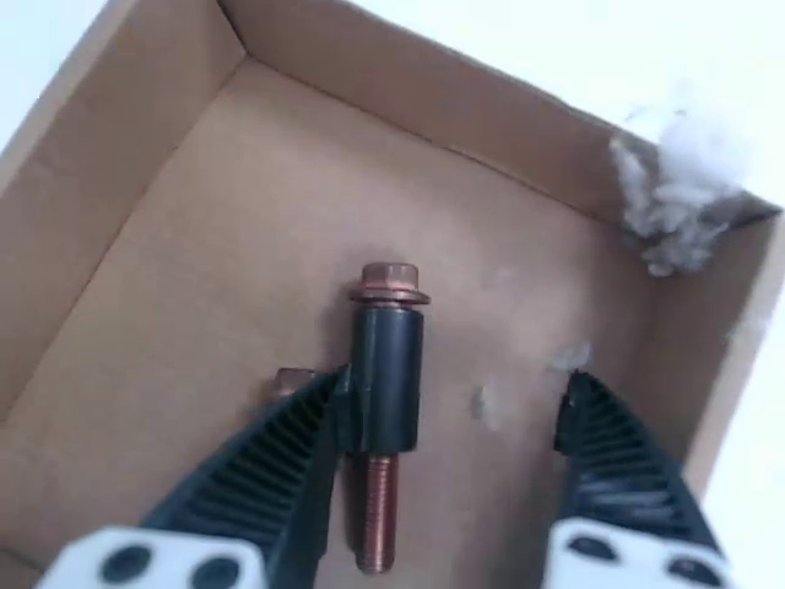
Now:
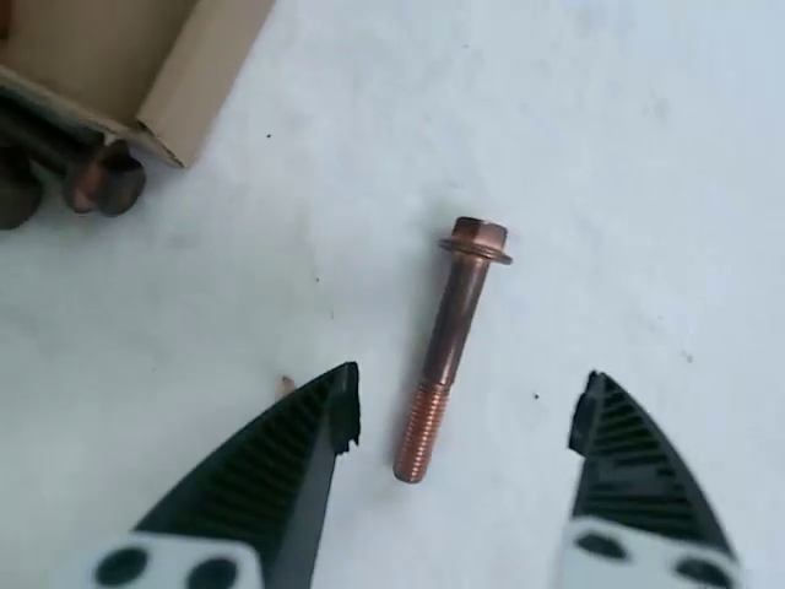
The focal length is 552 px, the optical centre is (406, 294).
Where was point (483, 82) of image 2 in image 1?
out of view
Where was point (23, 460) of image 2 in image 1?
out of view
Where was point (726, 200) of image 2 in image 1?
out of view
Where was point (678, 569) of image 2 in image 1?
on the gripper
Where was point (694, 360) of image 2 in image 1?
out of view
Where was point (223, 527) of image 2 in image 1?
on the gripper
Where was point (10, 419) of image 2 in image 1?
out of view
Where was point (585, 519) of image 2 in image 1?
on the gripper
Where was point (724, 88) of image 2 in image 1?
out of view
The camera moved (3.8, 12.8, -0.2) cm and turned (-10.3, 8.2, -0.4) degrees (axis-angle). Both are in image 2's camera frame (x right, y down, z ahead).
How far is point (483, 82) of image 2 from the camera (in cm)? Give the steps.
Match in image 1: out of view, so can't triangulate
Estimated depth ≈ 16.1 cm
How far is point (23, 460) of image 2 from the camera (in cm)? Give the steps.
Match in image 1: out of view, so can't triangulate
Estimated depth ≈ 14.3 cm
